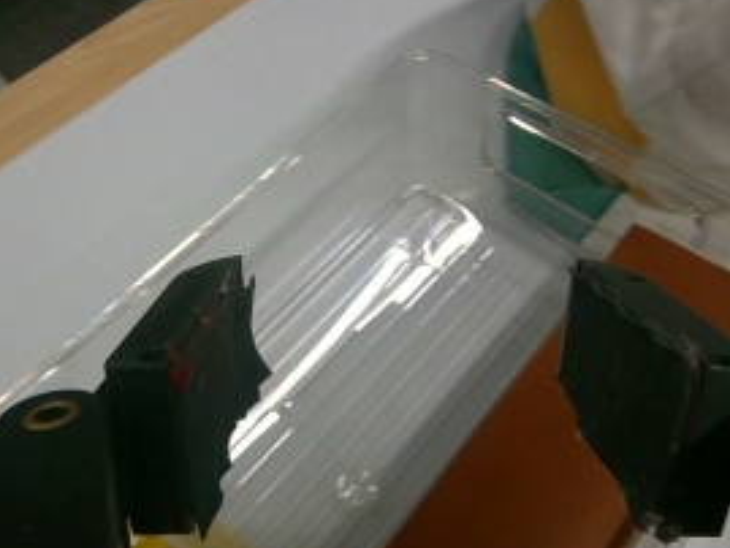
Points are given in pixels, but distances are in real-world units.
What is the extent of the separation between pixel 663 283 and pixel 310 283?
0.143 meters

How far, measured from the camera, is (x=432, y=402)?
23.4 centimetres

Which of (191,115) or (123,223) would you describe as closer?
(123,223)

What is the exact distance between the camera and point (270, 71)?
0.343m

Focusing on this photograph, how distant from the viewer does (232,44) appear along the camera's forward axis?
35.7cm

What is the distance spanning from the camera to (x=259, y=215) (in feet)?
0.947

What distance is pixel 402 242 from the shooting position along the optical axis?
0.902 ft

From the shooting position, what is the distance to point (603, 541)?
149 millimetres

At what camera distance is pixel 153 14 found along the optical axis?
0.412m

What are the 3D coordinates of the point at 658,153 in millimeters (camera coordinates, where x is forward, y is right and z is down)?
(229, 113, -46)

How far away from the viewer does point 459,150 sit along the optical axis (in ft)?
0.992

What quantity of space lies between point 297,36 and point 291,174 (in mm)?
109

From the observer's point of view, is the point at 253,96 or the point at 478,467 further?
the point at 253,96

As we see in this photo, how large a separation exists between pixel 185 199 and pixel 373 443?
156 millimetres

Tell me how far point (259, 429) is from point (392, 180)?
5.40 inches

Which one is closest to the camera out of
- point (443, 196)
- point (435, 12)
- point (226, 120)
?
point (443, 196)

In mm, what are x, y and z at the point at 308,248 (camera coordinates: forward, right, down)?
(277, -27, -12)

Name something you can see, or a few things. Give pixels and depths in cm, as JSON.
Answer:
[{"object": "box", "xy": [430, 134], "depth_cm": 31.0}]
